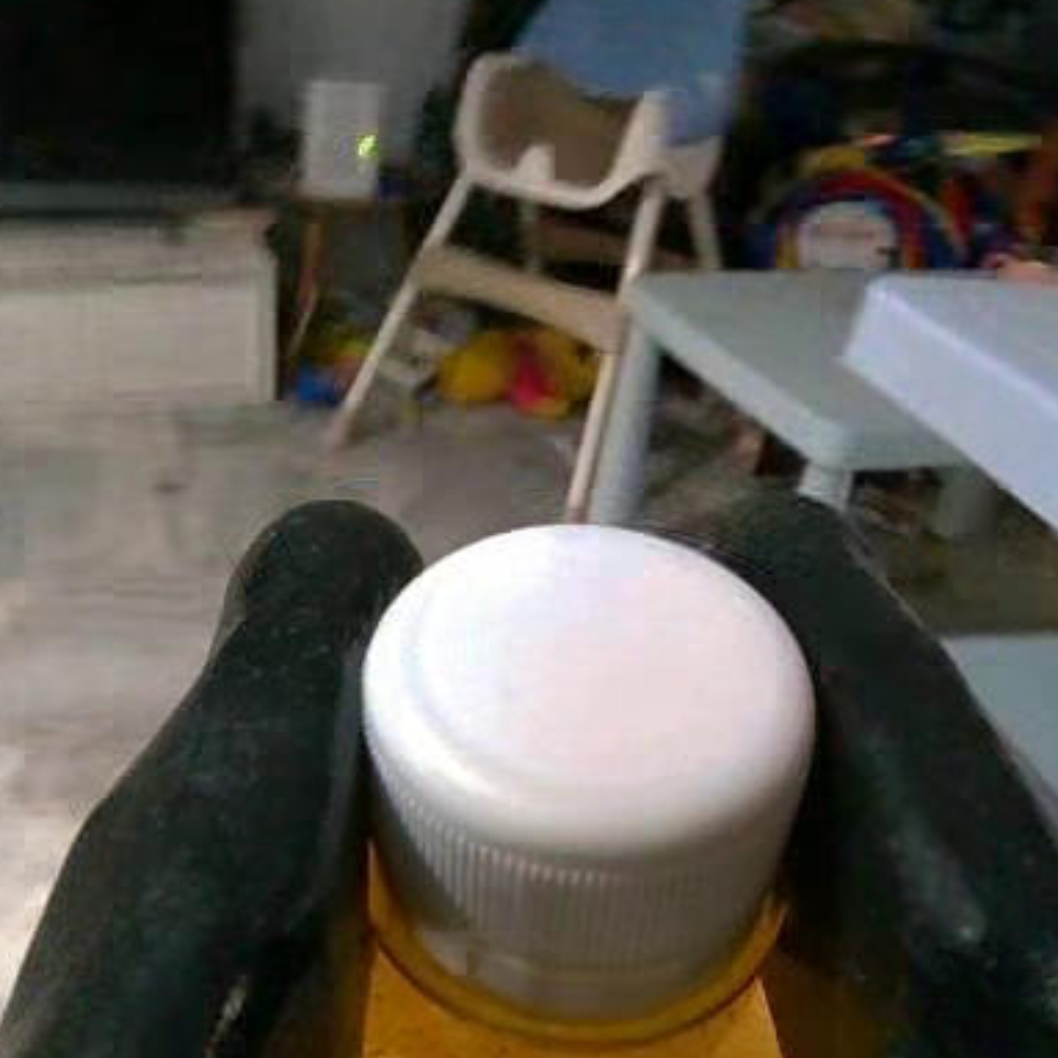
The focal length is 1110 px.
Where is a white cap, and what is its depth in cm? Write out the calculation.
Position in the image: (587, 700)
Opposite edges: (589, 526), (589, 1017)
Span in pixels = 1017 - 526 = 491 px
Actual span: about 3.1 cm
Depth = focal length * actual span / span in pixels = 1110 * 3.1 / 491 = 7.0 cm
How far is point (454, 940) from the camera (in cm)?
6.7
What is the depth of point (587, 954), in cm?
6.4
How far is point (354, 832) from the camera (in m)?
0.063
